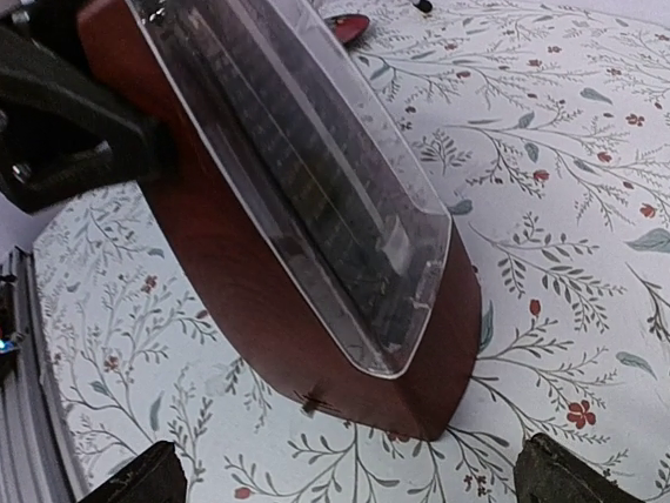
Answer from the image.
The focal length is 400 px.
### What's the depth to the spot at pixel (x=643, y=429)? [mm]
132 mm.

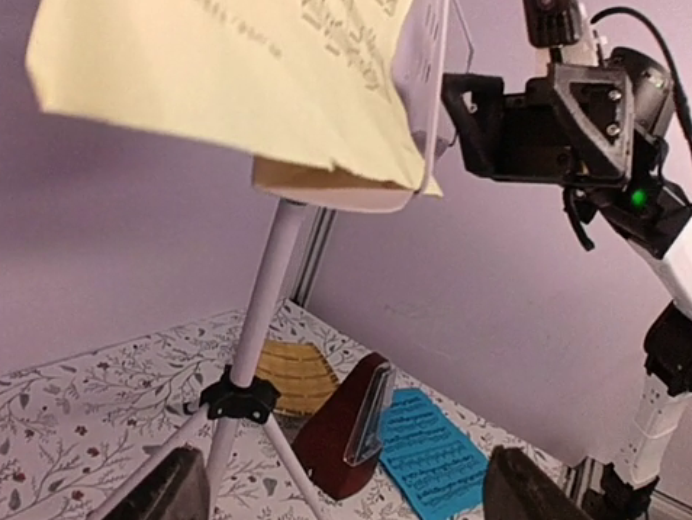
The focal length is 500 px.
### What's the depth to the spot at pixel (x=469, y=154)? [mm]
286 mm.

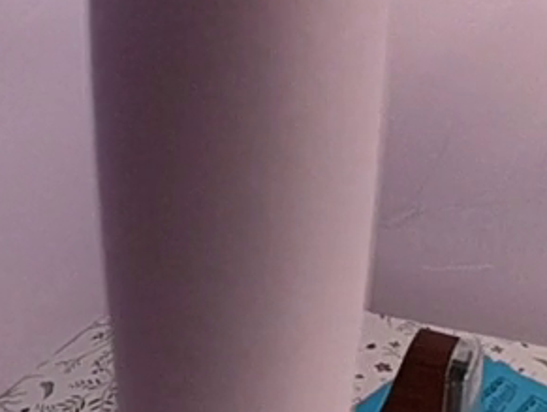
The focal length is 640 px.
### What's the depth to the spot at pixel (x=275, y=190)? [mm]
42 mm.

